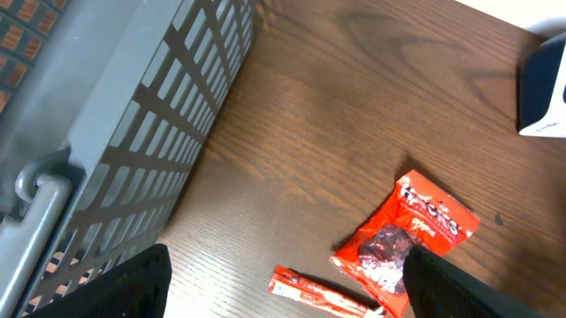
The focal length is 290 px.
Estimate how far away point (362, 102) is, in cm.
39.5
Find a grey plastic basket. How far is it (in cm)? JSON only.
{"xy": [138, 129], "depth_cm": 16.4}
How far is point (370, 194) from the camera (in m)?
0.381
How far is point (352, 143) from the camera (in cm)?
38.8
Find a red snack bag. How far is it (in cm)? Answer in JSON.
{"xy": [421, 217], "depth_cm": 34.6}
